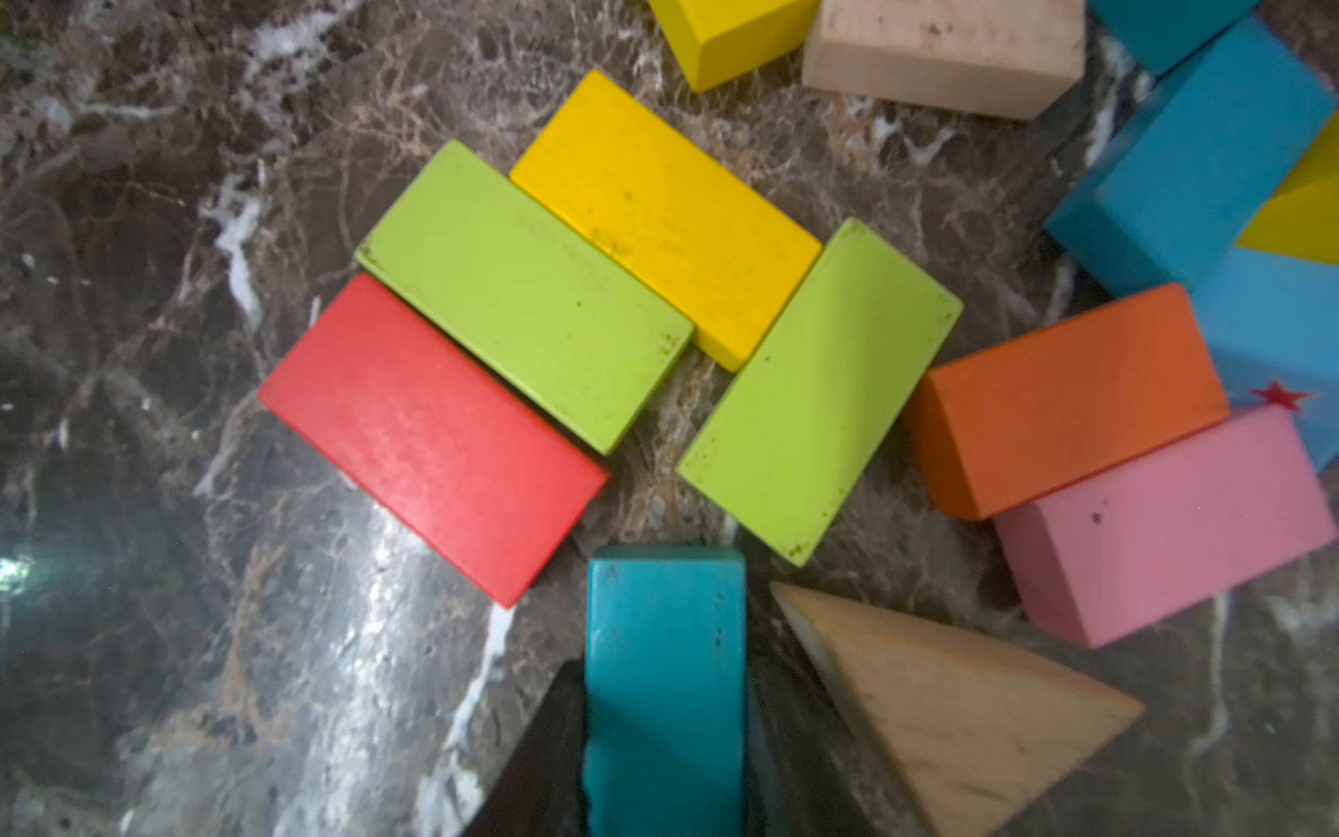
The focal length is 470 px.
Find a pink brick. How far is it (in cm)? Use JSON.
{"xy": [1167, 520], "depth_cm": 9.4}
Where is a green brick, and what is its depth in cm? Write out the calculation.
Location: (524, 298)
Opposite edges: (400, 197), (652, 391)
Apparent size = √((652 - 400)² + (391 - 197)²) = 318 px
Physical size ≈ 6.0 cm
Distance from the camera = focal length × physical size / apparent size = 470 × 6.0 / 318 = 8.9 cm
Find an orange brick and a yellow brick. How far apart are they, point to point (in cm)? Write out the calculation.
Orange brick: pixel (1065, 397), depth ≈ 9.5 cm
Yellow brick: pixel (665, 217), depth ≈ 9.5 cm
Gap across the image ≈ 8.8 cm
Depth gap = 9.5 - 9.5 = 0.0 cm
Distance = √(gap across the image² + depth gap²) = √(8.8² + 0.0²) = 8.8 cm
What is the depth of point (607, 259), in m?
0.092
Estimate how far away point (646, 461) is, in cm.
10.4
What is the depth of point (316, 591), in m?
0.098
